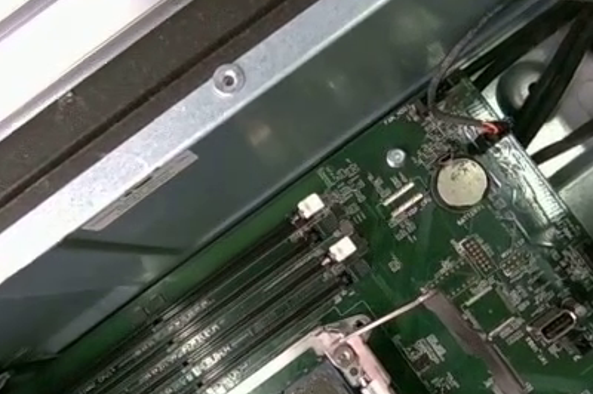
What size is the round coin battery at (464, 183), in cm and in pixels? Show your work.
Actual size ≈ 2.2 cm
Endpoints: (432, 183), (488, 183)
Apparent size = 488 - 432 = 56 px
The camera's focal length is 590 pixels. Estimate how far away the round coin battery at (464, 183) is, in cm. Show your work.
Depth = focal length · actual size / apparent size = 590 · 2.2 / 56 = 23.2 cm
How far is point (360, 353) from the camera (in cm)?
22.4
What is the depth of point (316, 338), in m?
0.235
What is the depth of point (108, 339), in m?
0.240
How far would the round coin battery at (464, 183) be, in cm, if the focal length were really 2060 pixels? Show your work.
Depth = focal length · actual size / apparent size = 2060 · 2.2 / 56 = 80.9 cm
